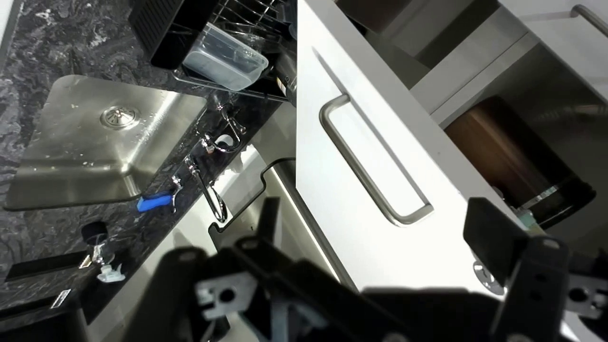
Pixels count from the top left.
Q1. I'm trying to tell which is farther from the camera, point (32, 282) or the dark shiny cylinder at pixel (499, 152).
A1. point (32, 282)

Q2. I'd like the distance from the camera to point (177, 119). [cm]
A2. approx. 120.4cm

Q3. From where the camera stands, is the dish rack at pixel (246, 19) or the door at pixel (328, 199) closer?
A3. the door

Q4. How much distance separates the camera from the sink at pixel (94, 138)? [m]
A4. approx. 1.191m

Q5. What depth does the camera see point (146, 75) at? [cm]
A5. approx. 85.8cm

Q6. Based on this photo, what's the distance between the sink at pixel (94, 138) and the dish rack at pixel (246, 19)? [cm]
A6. approx. 79.0cm

